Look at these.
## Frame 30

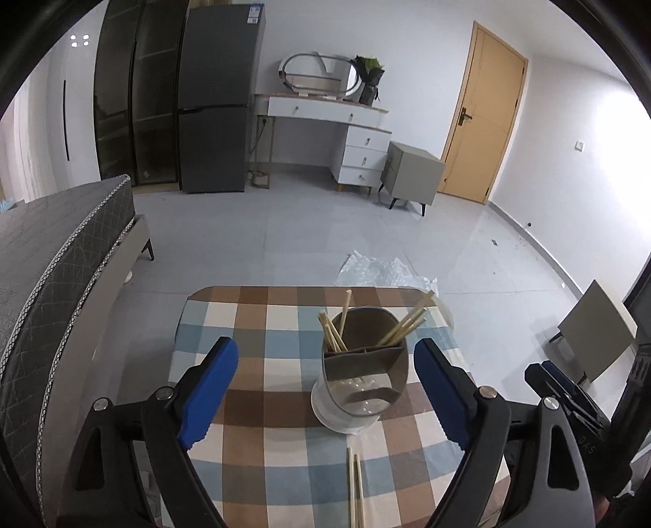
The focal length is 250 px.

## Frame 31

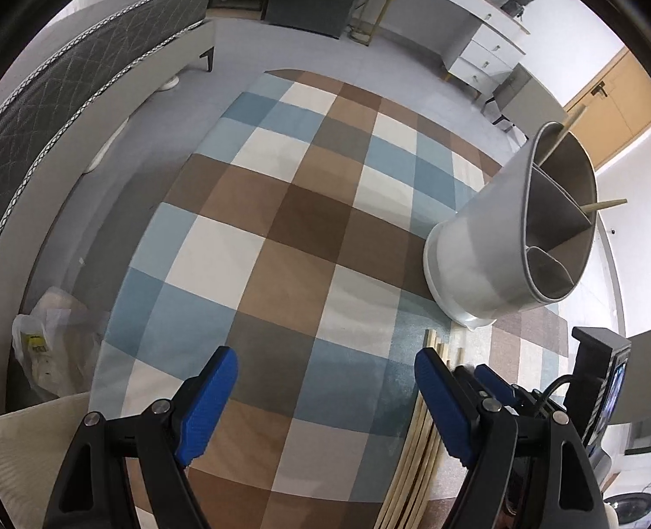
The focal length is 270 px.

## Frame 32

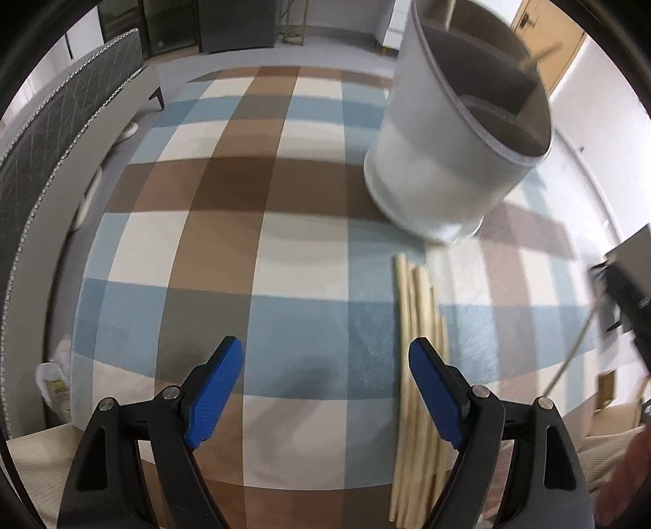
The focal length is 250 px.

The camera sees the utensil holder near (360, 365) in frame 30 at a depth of 30.1 centimeters.
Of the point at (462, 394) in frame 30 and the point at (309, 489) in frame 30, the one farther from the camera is the point at (309, 489) in frame 30.
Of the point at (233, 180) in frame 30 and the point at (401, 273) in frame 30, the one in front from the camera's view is the point at (401, 273) in frame 30.
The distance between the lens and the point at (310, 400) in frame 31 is 17.8 centimeters.
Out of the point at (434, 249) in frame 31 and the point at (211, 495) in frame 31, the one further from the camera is the point at (434, 249) in frame 31.
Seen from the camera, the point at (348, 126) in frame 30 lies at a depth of 152.9 centimeters.
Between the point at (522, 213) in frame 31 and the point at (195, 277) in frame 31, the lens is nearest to the point at (522, 213) in frame 31.
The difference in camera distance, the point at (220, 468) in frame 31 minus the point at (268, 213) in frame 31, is -8.6 centimeters.
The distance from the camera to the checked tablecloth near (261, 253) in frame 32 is 16.8 centimeters.
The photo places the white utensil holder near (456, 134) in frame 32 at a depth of 9.7 centimeters.
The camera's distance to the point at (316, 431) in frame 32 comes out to 13.1 centimeters.
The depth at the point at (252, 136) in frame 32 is 21.2 centimeters.
